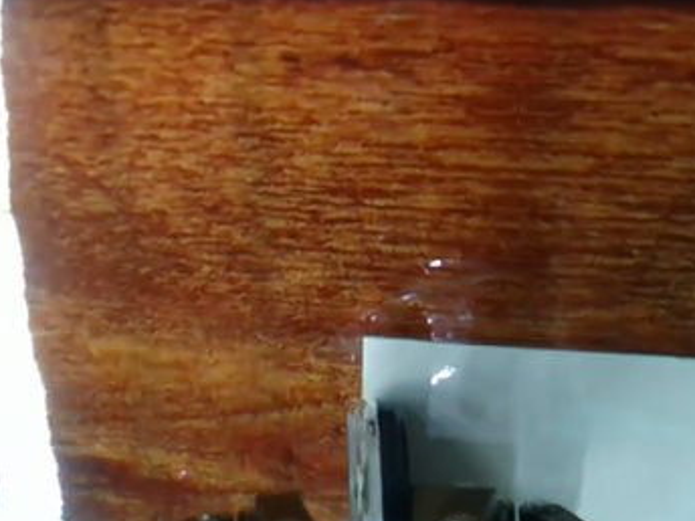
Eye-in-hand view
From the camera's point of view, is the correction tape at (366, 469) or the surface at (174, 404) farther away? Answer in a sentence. My answer is the surface at (174, 404).
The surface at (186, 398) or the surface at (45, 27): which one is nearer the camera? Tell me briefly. Should be the surface at (45, 27).
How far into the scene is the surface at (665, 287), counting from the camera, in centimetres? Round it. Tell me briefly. 25 centimetres or so.
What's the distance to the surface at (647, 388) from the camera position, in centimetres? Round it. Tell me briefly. Maybe 27 centimetres.
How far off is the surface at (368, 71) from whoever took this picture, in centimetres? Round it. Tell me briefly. About 24 centimetres.
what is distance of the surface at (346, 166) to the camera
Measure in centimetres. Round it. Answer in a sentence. Its depth is about 25 centimetres.
